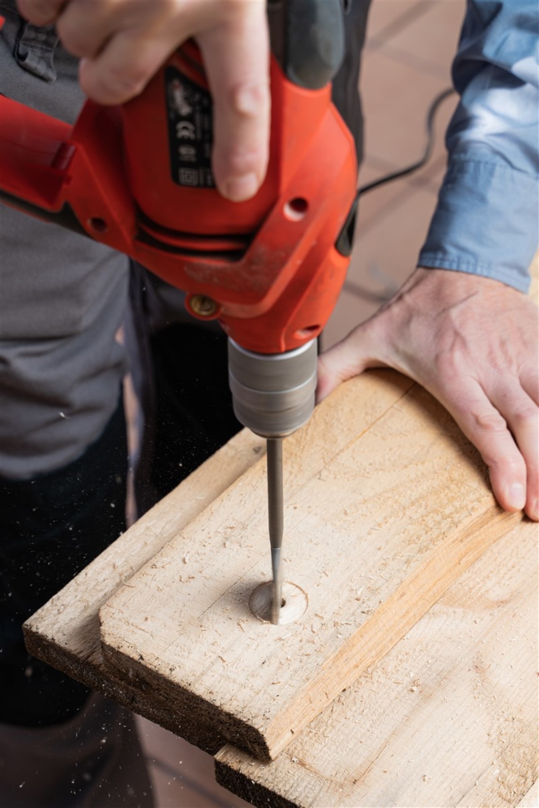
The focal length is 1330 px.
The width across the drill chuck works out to 43 millimetres.
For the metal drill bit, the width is 7 millimetres.
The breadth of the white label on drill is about 19 millimetres.
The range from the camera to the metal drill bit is 705 millimetres.
